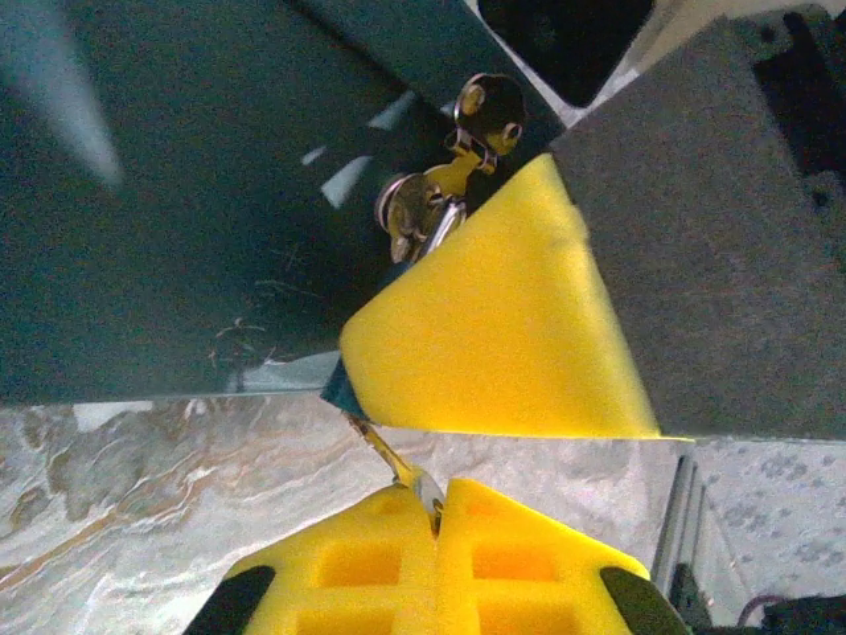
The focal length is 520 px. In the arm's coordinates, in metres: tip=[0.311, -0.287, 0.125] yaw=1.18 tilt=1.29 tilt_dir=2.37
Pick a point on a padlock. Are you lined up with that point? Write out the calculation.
Padlock: pixel (413, 209)
Spot straight below the gripper: (140, 574)
Offset right in the image ≈ -0.032 m (measured parallel to the ground, though from here the point appears right of the landing spot)
Offset up in the image ≈ 0.038 m
Image right, in the arm's axes = (cos(yaw), sin(yaw)) = (cos(1.18), sin(1.18)) = (0.381, 0.925)
Image up, in the arm's axes = (-sin(yaw), cos(yaw)) = (-0.925, 0.381)
Move = offset right · image right + offset up · image up = -0.032 · (0.381, 0.925) + 0.038 · (-0.925, 0.381) = (-0.047, -0.015) m
New position = tip + move = (0.311, -0.287) + (-0.047, -0.015) = (0.264, -0.302) m
Length of the move = √((-0.047)² + (-0.015)²) = 0.049 m
Lined up (within 0.02 m)? 0.049 ≥ 0.02, so no
